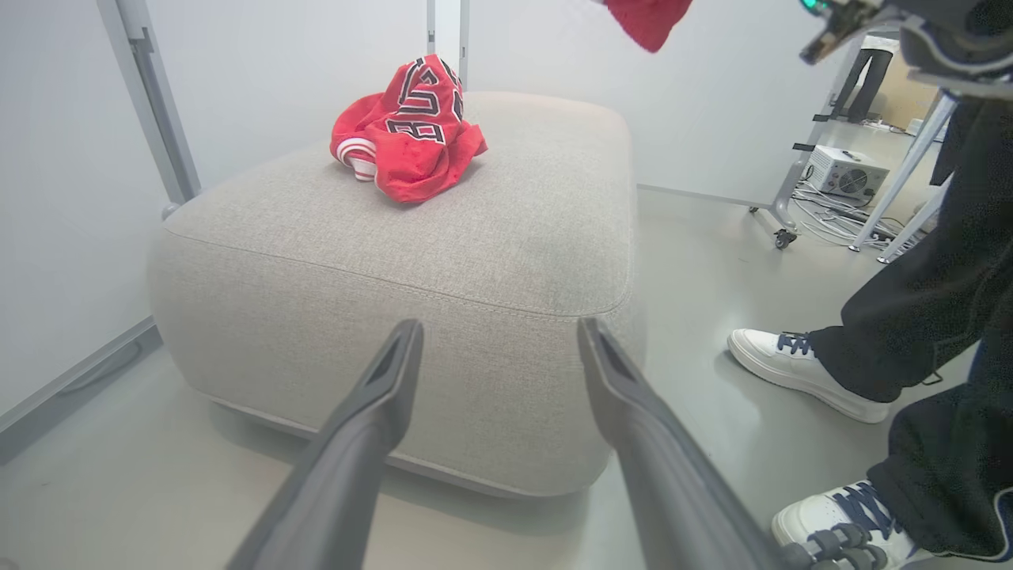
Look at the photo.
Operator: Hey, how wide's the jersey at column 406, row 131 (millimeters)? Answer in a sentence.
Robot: The width across the jersey at column 406, row 131 works out to 138 mm.
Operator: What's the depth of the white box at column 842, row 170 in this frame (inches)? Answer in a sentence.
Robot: From the lens, the white box at column 842, row 170 is about 56.5 in away.
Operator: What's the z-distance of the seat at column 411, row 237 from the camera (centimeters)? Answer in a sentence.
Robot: Seen from the camera, the seat at column 411, row 237 lies at a depth of 34.6 cm.
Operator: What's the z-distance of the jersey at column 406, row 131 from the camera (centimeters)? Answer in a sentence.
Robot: In this image, the depth of the jersey at column 406, row 131 is roughly 38.6 cm.
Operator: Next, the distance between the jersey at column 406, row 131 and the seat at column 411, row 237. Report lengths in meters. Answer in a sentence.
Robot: The direct distance between the jersey at column 406, row 131 and the seat at column 411, row 237 works out to 0.118 m.
